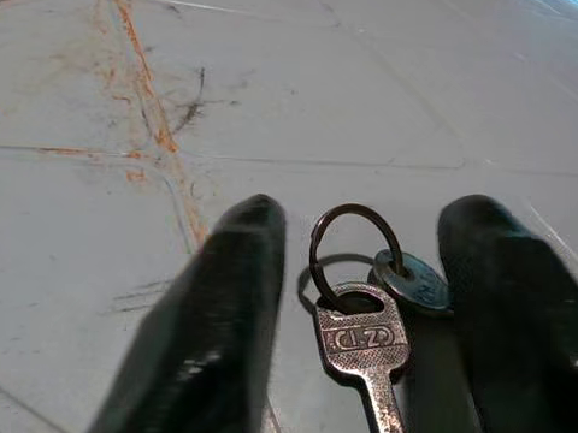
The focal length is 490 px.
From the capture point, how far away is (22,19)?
0.17m

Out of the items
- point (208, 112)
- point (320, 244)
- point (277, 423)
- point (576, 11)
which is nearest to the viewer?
point (277, 423)

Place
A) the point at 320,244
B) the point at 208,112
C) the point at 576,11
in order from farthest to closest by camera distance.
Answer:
the point at 576,11
the point at 208,112
the point at 320,244

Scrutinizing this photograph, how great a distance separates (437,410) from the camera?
0.311 ft

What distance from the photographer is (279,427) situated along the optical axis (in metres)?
0.09

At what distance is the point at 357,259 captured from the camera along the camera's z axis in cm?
12.3

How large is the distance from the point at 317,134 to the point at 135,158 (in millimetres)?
59

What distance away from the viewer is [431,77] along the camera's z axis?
22.7 centimetres

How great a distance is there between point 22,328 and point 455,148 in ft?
0.48

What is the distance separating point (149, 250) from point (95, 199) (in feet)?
0.07

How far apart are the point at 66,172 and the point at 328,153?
0.248 feet

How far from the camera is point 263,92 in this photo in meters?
0.18

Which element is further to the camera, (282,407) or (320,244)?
(320,244)

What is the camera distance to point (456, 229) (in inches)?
3.70

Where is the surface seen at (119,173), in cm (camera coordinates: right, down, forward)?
(-4.4, -1.1, 13.1)

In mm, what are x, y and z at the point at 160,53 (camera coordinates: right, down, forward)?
(-47, -60, 179)

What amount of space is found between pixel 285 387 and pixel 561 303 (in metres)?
0.05

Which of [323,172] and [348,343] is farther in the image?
[323,172]

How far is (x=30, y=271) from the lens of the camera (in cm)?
10.5

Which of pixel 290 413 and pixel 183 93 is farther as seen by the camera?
pixel 183 93

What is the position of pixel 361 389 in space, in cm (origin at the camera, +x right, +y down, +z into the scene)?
(1.4, 3.4, 9.7)

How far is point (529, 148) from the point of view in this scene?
0.20 metres

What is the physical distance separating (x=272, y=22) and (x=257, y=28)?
0.01 m
